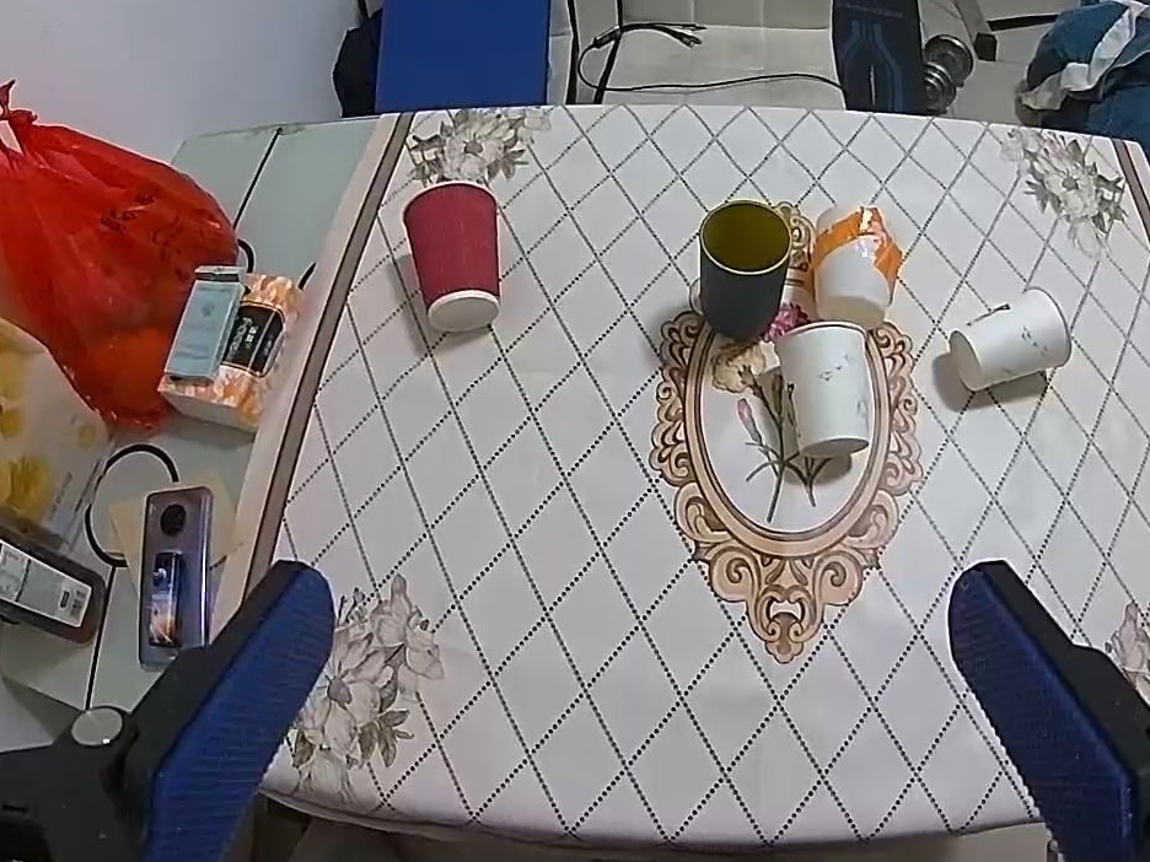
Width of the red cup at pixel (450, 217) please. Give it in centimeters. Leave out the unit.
7.5
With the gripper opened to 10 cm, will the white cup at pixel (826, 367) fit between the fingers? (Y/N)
Y
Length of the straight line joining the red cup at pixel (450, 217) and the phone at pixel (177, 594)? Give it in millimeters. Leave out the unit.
412
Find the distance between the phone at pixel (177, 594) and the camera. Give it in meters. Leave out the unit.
0.535
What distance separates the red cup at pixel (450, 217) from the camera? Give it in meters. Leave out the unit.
0.639
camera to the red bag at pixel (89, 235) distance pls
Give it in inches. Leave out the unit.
21.7
